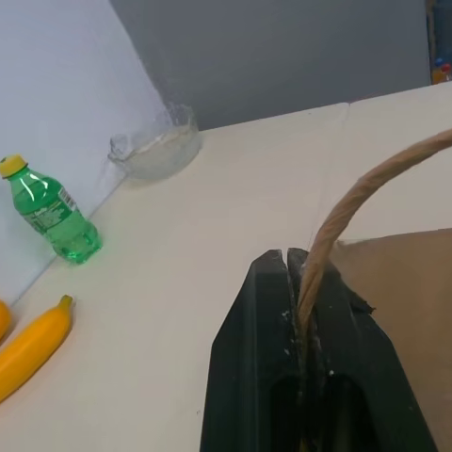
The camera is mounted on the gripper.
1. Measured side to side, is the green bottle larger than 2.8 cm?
Yes
